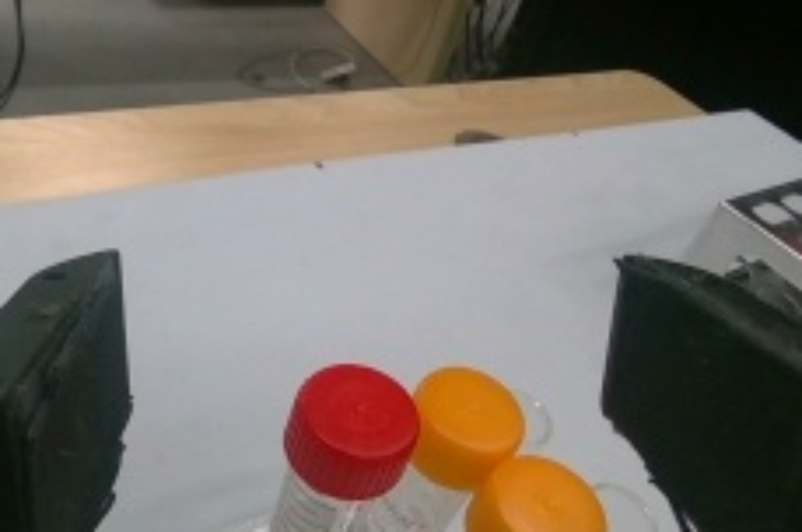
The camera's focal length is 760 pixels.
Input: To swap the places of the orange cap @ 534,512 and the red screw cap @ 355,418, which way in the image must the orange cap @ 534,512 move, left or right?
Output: left
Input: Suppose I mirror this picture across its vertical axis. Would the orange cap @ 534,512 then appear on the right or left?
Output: left
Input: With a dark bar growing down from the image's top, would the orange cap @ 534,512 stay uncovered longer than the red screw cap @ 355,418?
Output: yes
